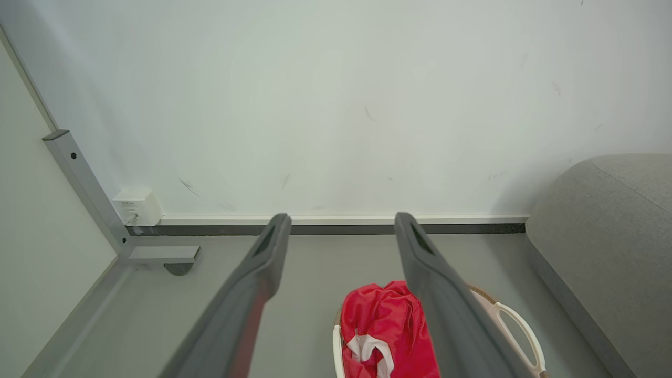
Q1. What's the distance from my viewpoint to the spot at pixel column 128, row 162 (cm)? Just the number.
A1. 64.6

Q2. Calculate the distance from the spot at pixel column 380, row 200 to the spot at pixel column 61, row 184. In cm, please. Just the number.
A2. 70.8

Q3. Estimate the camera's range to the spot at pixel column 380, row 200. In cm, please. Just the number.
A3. 73.2

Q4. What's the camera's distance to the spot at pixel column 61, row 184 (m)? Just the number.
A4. 0.466

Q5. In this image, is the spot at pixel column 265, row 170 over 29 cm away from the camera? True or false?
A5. true

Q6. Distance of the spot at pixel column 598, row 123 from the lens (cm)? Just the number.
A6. 60.8

